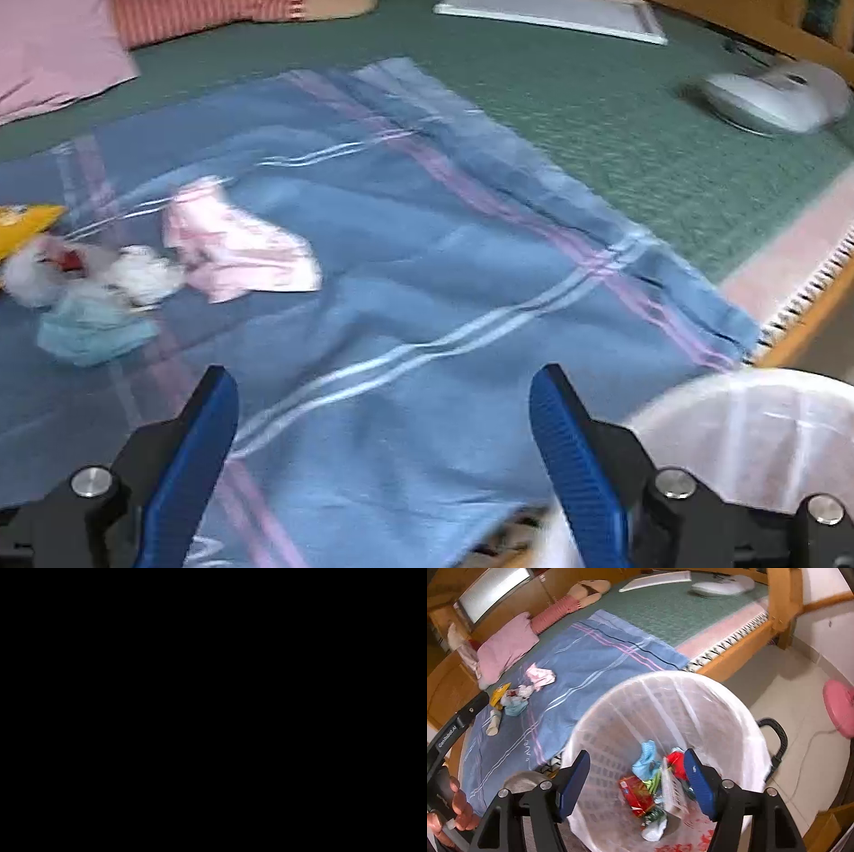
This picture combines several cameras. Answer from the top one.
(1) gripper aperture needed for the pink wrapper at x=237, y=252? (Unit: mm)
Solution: Best guess: 74 millimeters.
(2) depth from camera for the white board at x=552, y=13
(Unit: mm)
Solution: 1116 millimeters.
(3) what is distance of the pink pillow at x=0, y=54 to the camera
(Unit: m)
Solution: I'd say 0.750 meters.
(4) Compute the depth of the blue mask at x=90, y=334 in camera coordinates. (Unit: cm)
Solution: 35.8 centimeters.
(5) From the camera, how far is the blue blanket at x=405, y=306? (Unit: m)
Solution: The blue blanket at x=405, y=306 sits about 0.412 meters away.
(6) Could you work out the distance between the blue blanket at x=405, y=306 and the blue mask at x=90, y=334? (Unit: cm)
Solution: About 23.6 centimeters, straight-line.
